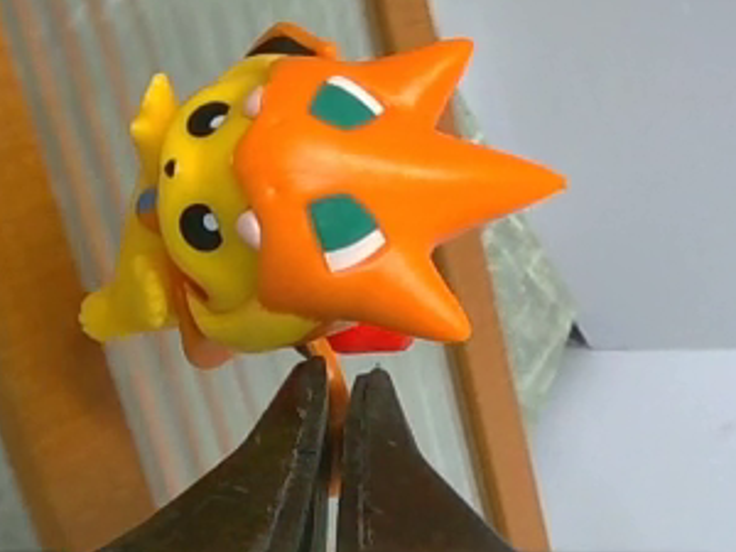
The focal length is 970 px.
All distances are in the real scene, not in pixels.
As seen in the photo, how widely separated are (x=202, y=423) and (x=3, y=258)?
0.179 ft

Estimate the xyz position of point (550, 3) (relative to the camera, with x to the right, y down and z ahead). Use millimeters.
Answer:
(99, -147, 519)

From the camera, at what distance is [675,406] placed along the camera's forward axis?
0.63 metres

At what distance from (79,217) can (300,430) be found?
0.07 metres

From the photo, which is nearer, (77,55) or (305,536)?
(305,536)

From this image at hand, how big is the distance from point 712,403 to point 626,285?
9.3 centimetres

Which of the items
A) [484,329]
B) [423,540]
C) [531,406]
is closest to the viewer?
[423,540]

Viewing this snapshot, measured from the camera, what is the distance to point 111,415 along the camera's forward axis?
164 millimetres

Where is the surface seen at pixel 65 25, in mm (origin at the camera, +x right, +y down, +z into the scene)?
(-53, -44, 169)

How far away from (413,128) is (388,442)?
0.04 meters

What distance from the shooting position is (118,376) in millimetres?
169

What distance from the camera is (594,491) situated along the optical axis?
2.024ft

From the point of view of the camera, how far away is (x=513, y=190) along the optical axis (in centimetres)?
12.0

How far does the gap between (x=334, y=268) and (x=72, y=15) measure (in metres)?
0.09

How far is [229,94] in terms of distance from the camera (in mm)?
123

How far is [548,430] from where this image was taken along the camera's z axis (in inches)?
26.35

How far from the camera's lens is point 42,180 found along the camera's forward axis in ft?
0.51

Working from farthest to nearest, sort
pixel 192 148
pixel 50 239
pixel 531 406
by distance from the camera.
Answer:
1. pixel 531 406
2. pixel 50 239
3. pixel 192 148

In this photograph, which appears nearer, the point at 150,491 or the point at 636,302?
the point at 150,491

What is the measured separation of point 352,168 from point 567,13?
0.44 meters

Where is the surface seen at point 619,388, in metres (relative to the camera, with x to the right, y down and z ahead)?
(0.173, 0.078, 0.665)

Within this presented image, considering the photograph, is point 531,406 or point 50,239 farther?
point 531,406

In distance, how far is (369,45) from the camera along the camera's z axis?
0.775 feet
